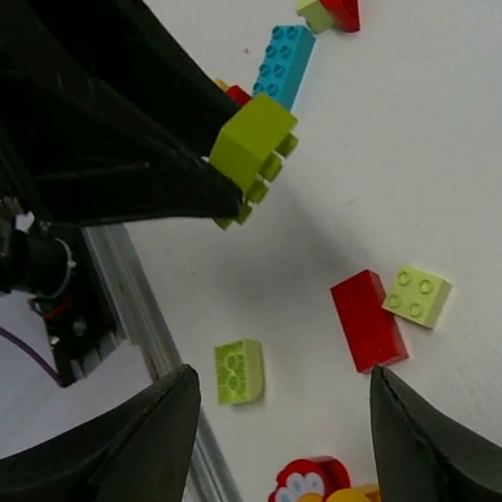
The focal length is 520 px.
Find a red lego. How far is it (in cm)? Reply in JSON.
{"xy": [375, 341], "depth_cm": 33.8}
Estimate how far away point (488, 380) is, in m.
0.31
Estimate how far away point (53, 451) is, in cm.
8.4
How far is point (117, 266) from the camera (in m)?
0.53
